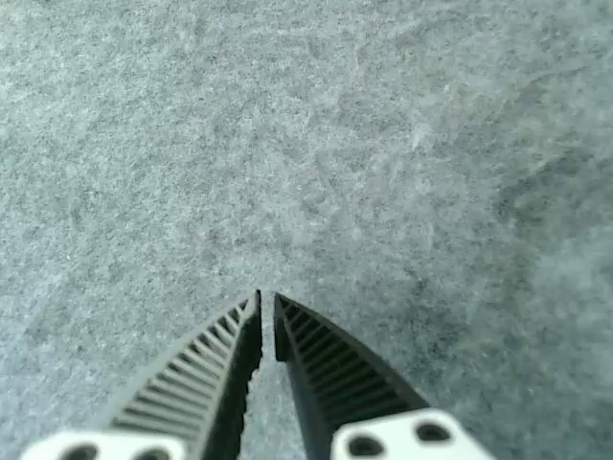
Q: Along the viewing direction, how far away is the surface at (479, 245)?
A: 14.8 centimetres
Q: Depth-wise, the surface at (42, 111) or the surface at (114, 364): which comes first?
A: the surface at (114, 364)
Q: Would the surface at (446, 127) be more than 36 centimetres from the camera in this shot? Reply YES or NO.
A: NO
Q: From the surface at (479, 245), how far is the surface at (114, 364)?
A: 13.7 centimetres
